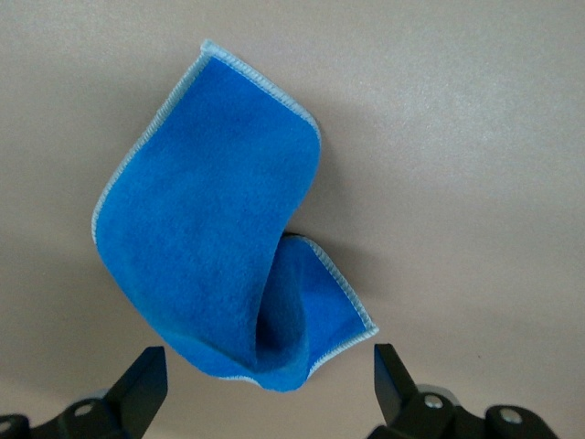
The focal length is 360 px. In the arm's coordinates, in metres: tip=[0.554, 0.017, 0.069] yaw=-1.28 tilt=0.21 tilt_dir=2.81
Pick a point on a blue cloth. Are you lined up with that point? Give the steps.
Blue cloth: at (219, 265)
Spot straight below the gripper: (271, 349)
Error right in the image ≈ -0.022 m
Error up in the image ≈ 0.041 m
Image right, in the arm's axes = (cos(yaw), sin(yaw)) = (cos(-1.28), sin(-1.28)) = (0.287, -0.958)
Image up, in the arm's axes = (-sin(yaw), cos(yaw)) = (0.958, 0.287)
Move = error right · image right + error up · image up = -0.022 · (0.287, -0.958) + 0.041 · (0.958, 0.287) = (0.033, 0.033) m
Goal = tip + move = (0.554, 0.017) + (0.033, 0.033) = (0.587, 0.050) m
Distance to move = √(0.033² + 0.033²) = 0.047 m
Lined up (within 0.02 m)? 0.047 ≥ 0.02, so no
